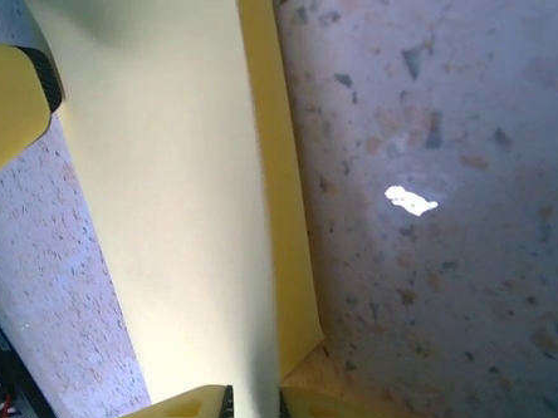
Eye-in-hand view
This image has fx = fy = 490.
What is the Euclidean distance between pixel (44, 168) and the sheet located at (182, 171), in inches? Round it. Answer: 4 in
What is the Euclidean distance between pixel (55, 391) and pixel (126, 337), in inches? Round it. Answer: 7 in
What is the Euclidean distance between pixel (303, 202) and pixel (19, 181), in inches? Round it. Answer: 7 in
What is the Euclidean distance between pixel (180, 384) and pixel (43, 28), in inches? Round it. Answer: 4 in
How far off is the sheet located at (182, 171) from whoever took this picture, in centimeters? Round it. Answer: 10 cm
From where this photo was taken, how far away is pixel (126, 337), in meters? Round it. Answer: 0.17 m
